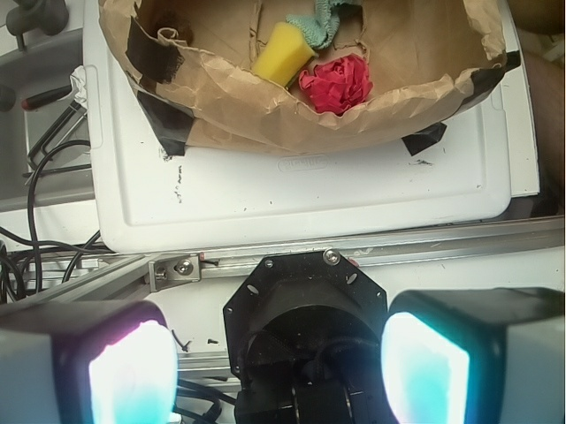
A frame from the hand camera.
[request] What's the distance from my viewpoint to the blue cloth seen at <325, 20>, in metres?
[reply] 0.251 metres.
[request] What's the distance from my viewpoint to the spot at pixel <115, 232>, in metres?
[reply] 0.284 metres.
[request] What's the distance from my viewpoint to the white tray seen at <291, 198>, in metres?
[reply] 0.278 metres.
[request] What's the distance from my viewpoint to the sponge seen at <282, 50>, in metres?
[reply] 0.252 metres.
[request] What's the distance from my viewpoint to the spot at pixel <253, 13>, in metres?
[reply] 0.280 metres.
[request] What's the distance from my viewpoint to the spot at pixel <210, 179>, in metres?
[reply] 0.282 metres.
